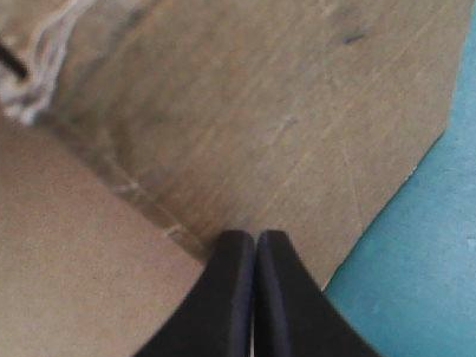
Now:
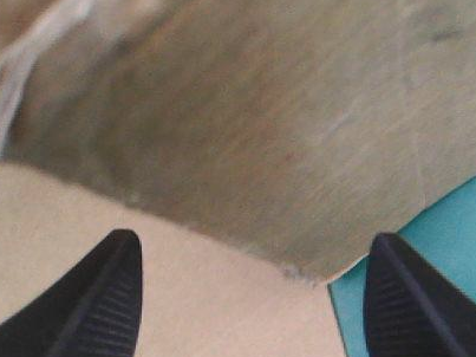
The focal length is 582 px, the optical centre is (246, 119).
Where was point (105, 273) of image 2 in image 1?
on the gripper
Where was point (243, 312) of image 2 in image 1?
out of view
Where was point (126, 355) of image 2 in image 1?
on the gripper
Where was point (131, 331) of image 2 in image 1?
on the gripper
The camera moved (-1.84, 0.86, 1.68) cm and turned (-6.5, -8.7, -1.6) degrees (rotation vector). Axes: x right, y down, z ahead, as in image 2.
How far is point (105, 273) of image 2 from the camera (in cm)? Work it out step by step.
In image 1: it moves with the camera, so can't triangulate
Depth ≈ 9.7 cm
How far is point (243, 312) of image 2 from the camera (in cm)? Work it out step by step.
In image 1: out of view, so can't triangulate
Depth ≈ 22.8 cm
